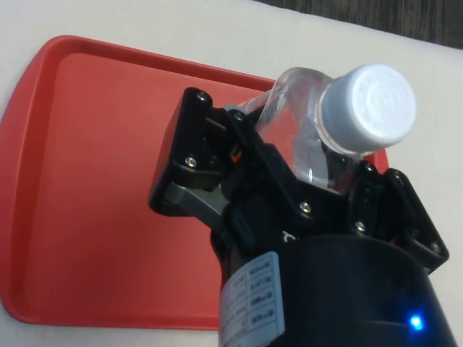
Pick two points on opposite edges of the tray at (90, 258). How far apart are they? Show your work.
Real size ≈ 26.3 cm
Opposite edges: (86, 325), (147, 53)
Apparent size = √((147 − 86)² + (325 − 53)²) = 279 px
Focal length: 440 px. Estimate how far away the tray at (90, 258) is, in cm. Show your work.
Distance = focal length × real size / apparent size = 440 × 26.3 / 279 = 41.5 cm
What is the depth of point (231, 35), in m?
0.475
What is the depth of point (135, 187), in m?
0.427
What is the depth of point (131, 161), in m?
0.428
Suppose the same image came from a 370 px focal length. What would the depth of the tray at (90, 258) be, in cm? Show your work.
Distance = focal length × real size / apparent size = 370 × 26.3 / 279 = 34.9 cm
